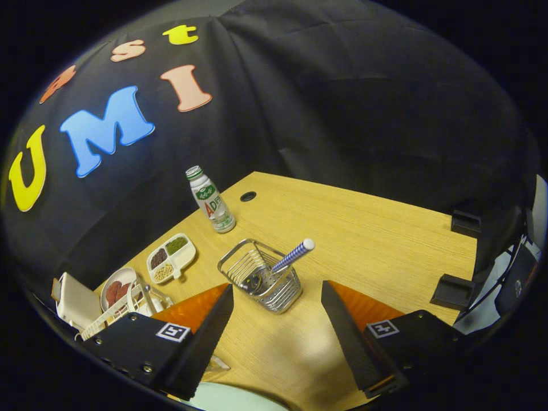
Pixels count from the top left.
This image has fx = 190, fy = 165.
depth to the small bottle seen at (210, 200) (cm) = 41
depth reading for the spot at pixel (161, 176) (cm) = 63
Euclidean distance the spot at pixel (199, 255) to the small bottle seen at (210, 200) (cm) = 16
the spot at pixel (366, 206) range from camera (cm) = 40
